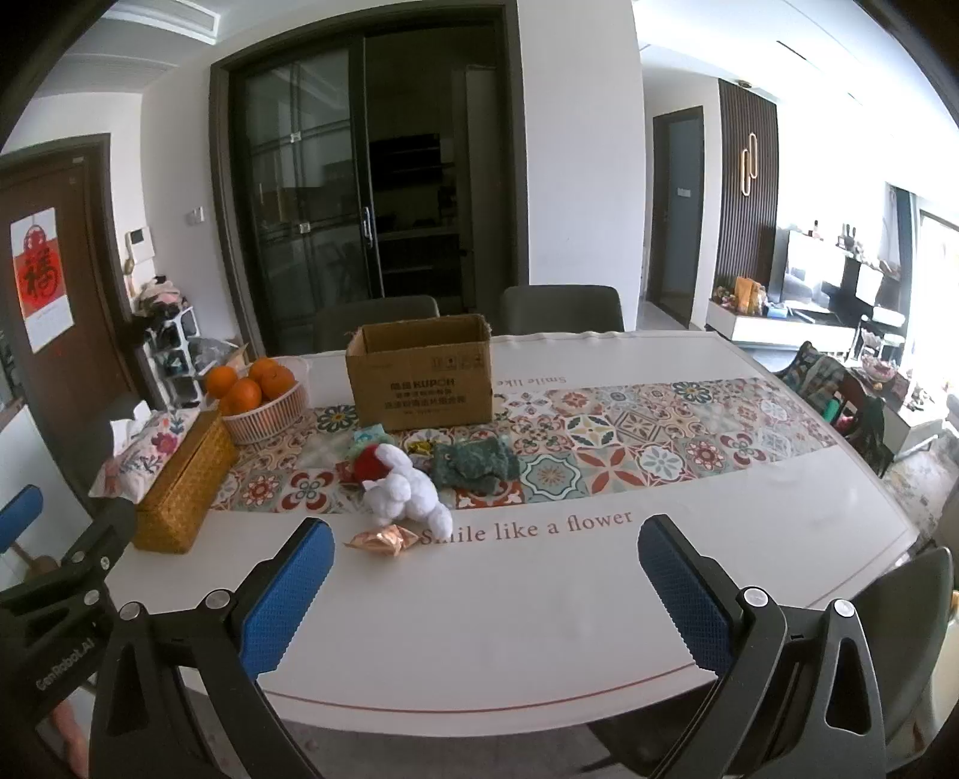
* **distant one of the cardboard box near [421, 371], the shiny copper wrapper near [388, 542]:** cardboard box
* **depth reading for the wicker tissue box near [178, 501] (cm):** 39.3
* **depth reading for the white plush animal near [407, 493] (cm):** 42.9
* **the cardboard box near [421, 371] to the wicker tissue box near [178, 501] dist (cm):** 43.9
